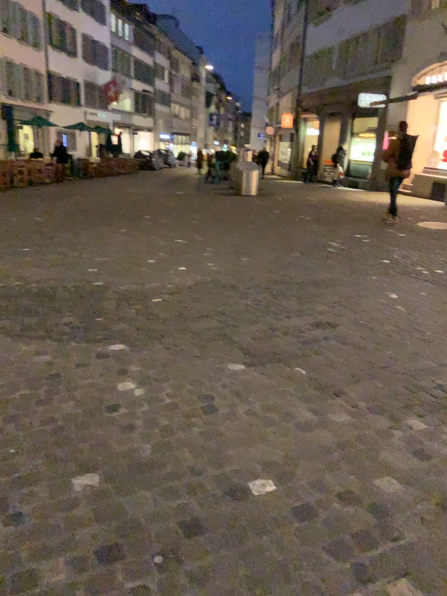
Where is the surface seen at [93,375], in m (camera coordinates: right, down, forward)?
(-0.74, 0.44, 2.82)

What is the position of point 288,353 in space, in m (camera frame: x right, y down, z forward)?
(0.41, 0.35, 3.13)

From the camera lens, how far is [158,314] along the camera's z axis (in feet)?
12.5

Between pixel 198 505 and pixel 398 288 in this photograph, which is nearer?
pixel 198 505

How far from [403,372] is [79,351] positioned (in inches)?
78.1

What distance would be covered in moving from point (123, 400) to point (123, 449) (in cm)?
43

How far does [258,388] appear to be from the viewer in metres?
2.69

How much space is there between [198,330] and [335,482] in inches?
68.2

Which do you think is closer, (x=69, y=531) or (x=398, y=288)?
(x=69, y=531)

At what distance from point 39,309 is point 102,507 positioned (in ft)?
8.03

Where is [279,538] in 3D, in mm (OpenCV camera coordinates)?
(190, 811, 1684)

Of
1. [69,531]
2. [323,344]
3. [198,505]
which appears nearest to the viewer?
[69,531]

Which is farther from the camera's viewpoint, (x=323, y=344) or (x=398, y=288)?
(x=398, y=288)

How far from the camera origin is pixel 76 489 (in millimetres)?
1900

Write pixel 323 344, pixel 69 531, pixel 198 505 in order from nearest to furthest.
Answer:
pixel 69 531
pixel 198 505
pixel 323 344

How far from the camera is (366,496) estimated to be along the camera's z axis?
74.1 inches

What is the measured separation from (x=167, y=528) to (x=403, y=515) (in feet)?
2.77

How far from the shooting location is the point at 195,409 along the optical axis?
8.12 feet

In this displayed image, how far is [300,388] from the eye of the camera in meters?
2.70

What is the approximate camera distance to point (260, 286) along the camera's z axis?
15.0ft

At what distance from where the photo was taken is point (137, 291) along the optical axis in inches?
173

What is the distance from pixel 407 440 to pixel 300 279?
269 centimetres

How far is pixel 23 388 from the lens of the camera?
2.68m
